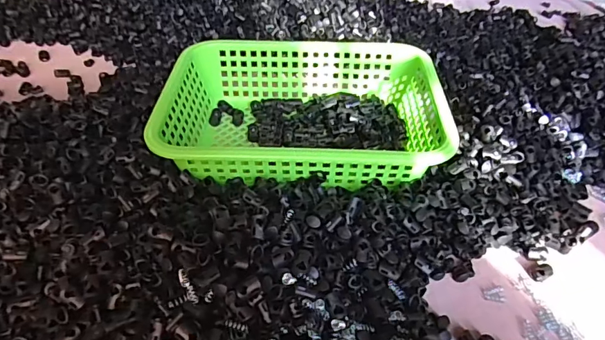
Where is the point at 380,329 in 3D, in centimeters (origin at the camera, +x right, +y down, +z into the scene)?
(6.1, 12.5, 34.0)

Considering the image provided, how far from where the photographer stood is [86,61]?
0.660 metres

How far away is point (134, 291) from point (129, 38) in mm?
483

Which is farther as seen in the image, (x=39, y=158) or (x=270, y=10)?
(x=270, y=10)

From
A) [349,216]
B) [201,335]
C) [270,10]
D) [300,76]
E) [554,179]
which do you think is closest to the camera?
[201,335]

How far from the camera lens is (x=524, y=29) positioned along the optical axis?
794 millimetres

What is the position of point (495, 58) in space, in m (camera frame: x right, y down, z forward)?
(0.299, -0.173, 0.675)

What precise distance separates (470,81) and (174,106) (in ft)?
1.326

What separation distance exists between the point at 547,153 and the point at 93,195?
47.9 cm

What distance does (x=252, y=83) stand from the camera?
576mm

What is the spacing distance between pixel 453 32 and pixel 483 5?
0.659 ft

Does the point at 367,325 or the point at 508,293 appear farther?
the point at 508,293

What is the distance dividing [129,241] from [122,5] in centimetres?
50.5

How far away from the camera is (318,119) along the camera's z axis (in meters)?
0.539

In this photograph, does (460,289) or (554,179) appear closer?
(460,289)

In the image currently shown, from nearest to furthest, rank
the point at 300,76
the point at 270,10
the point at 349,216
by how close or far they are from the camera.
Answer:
the point at 349,216
the point at 300,76
the point at 270,10

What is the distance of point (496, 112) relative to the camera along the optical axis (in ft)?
1.781

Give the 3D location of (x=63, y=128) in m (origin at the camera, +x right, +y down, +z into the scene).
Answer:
(-0.252, -0.043, 0.461)

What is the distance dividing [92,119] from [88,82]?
5.92 inches

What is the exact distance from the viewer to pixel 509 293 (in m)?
0.389

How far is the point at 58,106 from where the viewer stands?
1.634 feet

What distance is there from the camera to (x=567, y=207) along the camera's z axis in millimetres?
464

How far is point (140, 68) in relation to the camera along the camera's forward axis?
61.1 cm
